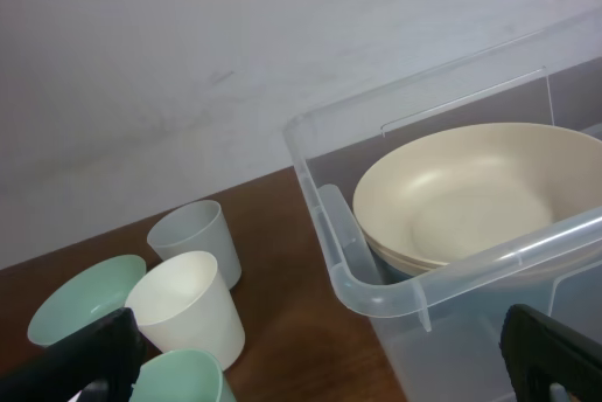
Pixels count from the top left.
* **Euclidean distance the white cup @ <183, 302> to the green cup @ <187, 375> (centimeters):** 10.2
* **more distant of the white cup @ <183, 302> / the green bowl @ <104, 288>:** green bowl
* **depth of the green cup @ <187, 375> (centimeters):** 22.9
